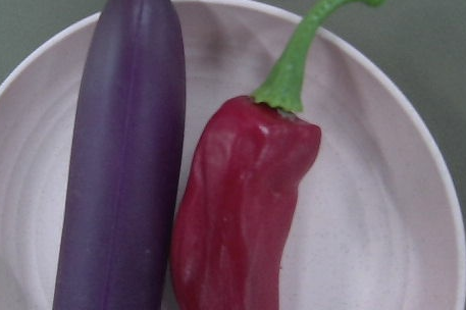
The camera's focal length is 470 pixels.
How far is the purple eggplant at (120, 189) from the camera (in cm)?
16.8
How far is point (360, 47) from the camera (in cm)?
19.9
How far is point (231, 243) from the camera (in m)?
0.165
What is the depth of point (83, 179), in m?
0.161
